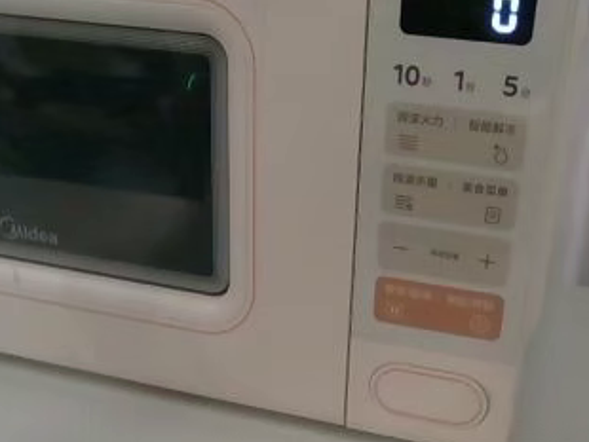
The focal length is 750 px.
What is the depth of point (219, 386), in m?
0.388
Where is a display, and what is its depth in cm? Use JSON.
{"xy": [466, 8], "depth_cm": 29.0}
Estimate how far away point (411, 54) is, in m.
0.301
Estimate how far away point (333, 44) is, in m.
0.308
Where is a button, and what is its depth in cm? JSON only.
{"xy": [432, 391], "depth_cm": 35.6}
